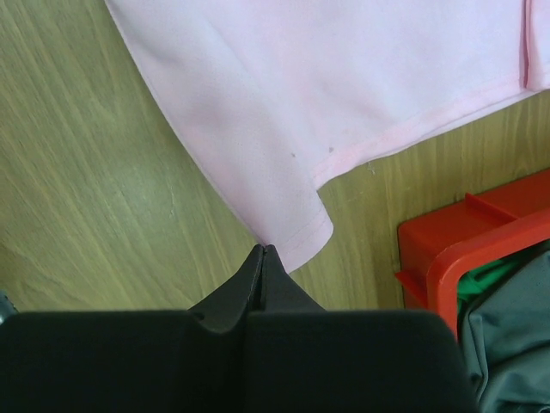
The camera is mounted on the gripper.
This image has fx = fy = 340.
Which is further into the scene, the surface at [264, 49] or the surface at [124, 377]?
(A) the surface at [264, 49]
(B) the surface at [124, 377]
(A)
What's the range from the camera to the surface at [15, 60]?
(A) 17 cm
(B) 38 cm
(A)
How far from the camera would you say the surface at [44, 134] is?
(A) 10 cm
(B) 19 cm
(B)
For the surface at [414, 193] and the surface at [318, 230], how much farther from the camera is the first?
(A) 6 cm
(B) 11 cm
(B)
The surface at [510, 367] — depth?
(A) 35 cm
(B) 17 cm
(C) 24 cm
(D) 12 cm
(C)
